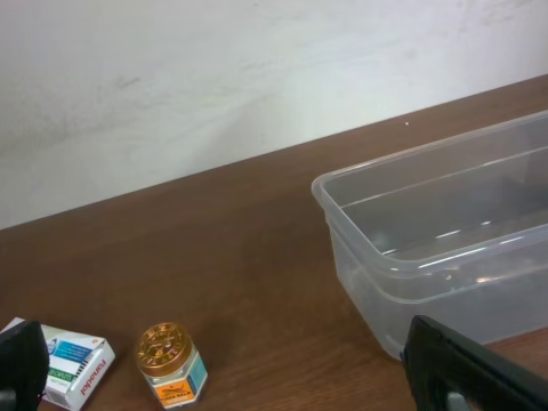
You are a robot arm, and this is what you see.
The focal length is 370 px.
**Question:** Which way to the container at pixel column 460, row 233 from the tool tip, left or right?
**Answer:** Right.

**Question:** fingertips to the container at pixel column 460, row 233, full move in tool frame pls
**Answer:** Right 223 millimetres, down 107 millimetres, forward 237 millimetres.

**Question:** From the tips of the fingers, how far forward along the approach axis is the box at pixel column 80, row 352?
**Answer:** 147 millimetres.

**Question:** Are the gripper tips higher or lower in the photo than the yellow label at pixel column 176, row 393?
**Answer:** Higher.

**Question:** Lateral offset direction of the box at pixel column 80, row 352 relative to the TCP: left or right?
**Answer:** Left.

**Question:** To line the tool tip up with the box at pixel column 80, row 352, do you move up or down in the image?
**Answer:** Down.

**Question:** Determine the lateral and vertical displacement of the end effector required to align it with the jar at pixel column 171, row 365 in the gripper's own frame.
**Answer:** Left 39 millimetres, down 135 millimetres.

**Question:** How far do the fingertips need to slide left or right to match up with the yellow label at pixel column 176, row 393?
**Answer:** Left 37 millimetres.

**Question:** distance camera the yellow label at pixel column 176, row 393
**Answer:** 262 millimetres.

